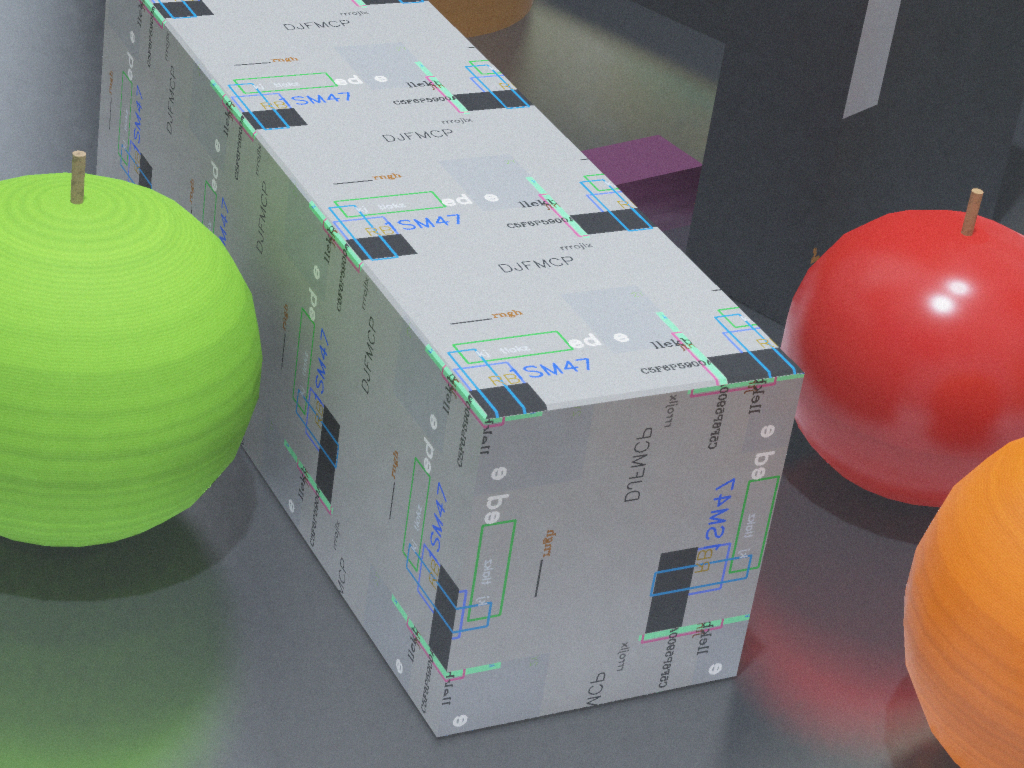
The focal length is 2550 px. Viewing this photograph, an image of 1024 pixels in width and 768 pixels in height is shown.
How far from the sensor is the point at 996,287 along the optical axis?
53.2 centimetres

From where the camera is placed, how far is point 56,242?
18.69 inches

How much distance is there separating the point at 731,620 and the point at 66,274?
143mm

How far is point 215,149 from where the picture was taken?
21.24 inches

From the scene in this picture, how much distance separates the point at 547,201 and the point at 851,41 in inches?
4.48

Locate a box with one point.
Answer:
(463, 353)

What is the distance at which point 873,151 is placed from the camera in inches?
24.17

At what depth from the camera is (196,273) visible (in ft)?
1.59

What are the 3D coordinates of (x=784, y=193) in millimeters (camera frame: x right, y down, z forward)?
(66, -46, 613)

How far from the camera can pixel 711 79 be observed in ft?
2.46

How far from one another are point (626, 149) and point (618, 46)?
10.8 centimetres

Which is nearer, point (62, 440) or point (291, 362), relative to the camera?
point (62, 440)

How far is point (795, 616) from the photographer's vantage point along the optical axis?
523 millimetres

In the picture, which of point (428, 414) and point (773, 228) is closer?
point (428, 414)

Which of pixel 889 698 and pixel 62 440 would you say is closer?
pixel 62 440

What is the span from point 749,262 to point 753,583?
0.507 ft

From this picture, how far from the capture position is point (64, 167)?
0.65m

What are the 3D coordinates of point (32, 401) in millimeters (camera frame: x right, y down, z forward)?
(-88, 3, 467)
